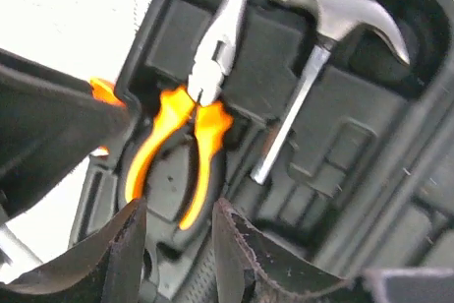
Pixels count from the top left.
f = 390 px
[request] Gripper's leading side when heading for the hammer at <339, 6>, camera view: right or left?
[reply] right
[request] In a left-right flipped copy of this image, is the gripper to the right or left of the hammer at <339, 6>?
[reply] right
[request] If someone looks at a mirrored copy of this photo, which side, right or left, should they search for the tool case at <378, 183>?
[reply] left
